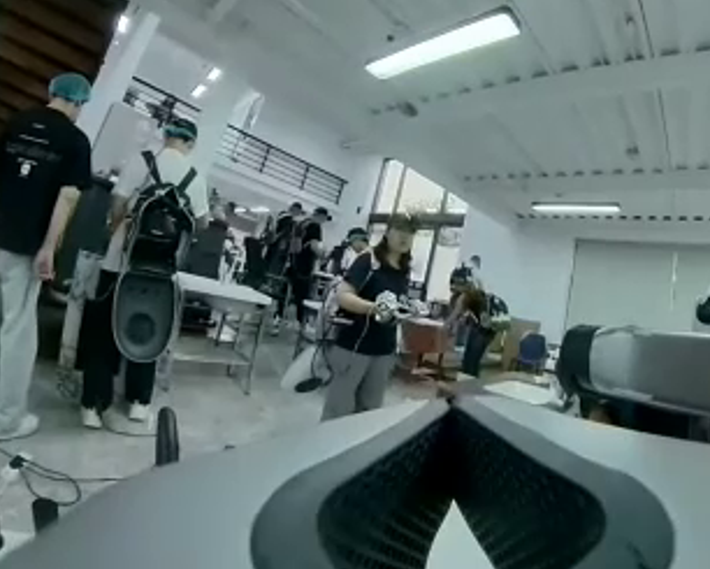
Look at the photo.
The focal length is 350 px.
viewer distance to pixel (x=602, y=61) (m): 1.64
pixel (x=618, y=52) distance from pixel (x=325, y=184) (m): 4.22
pixel (x=446, y=47) distance to camera (m): 1.70
range to pixel (x=325, y=184) (m): 5.15
lens-to-pixel (x=196, y=391) distance (m): 2.68
